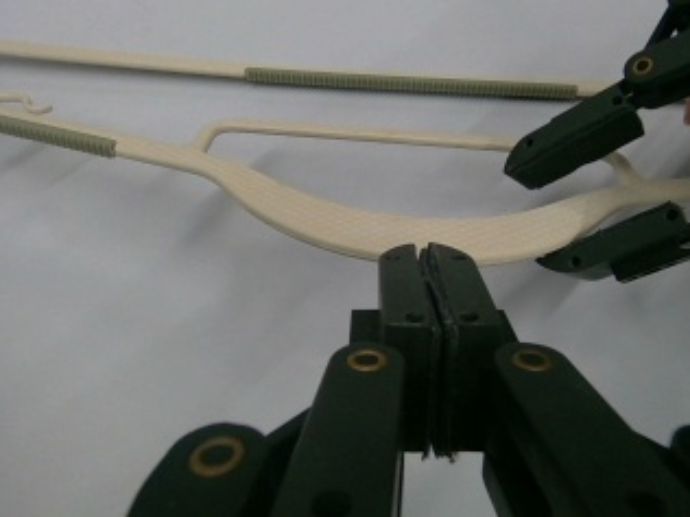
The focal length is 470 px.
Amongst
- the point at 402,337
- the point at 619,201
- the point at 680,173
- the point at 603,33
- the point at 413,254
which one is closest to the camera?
the point at 402,337

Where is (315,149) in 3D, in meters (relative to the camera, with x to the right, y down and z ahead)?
(-0.012, -0.046, 0.201)

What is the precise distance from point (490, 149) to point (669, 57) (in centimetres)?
7.8

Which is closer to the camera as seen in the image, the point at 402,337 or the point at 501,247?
the point at 402,337

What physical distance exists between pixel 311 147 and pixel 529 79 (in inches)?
4.15

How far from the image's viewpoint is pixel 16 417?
0.530 feet

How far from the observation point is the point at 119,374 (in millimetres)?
166

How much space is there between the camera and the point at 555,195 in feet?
0.61

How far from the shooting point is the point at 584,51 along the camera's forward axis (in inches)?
8.58

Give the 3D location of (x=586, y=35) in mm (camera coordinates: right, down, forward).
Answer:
(118, -109, 222)

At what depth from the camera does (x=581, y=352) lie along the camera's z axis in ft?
0.53

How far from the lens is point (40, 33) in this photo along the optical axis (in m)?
0.23

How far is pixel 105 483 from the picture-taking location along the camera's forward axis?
152mm

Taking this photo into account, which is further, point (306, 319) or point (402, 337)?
point (306, 319)

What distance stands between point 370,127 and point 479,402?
0.497ft

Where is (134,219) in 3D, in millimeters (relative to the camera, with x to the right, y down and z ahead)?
(-83, -15, 190)

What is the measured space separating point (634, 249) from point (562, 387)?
64 mm

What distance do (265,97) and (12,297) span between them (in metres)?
0.13

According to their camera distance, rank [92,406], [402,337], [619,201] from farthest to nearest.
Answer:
[92,406] > [619,201] > [402,337]

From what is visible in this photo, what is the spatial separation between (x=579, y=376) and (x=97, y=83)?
23.3cm

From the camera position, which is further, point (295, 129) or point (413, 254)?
point (295, 129)

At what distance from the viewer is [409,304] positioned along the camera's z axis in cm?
8.3

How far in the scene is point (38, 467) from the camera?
0.15 meters
